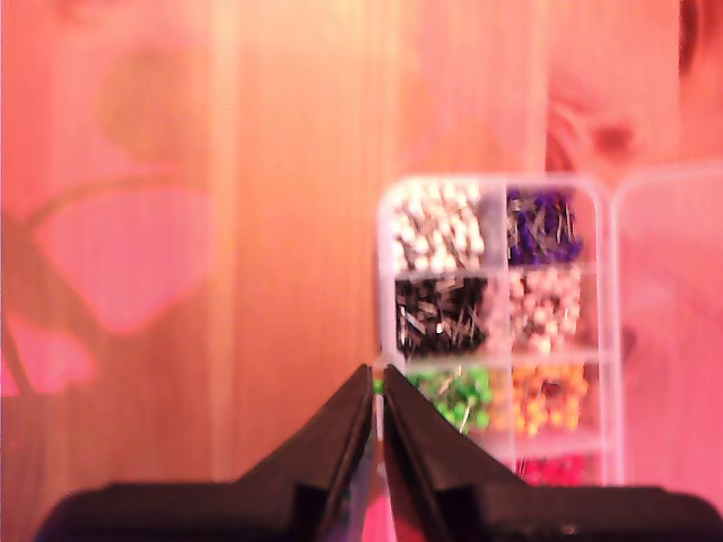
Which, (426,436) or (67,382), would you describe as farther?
(67,382)

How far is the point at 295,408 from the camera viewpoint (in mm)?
146

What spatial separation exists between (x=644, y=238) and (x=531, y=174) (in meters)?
0.044

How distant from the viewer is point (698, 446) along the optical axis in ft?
0.556

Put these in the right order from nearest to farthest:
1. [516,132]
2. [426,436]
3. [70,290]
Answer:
[426,436], [70,290], [516,132]

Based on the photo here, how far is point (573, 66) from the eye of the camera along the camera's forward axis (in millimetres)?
160

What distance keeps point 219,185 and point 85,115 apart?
0.038 metres

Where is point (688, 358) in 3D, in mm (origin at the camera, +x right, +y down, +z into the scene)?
(105, 28, 168)

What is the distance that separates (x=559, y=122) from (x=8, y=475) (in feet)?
0.604

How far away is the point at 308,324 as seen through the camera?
0.146 metres

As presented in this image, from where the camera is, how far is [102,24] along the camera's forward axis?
0.135 metres

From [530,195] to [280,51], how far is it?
83 millimetres

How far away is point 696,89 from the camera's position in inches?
6.61

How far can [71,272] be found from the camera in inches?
5.30

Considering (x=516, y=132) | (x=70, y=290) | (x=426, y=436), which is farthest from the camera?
(x=516, y=132)

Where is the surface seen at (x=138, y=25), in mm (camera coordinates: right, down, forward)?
(-62, -66, 137)

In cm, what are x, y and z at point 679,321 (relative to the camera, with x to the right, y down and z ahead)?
(10.1, 1.5, 16.8)

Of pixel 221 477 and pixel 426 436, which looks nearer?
pixel 426 436

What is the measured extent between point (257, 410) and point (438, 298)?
60 millimetres

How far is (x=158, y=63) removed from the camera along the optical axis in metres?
0.138

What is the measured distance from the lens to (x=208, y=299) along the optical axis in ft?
0.463

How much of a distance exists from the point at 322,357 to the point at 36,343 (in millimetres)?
74

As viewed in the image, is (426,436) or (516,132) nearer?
(426,436)
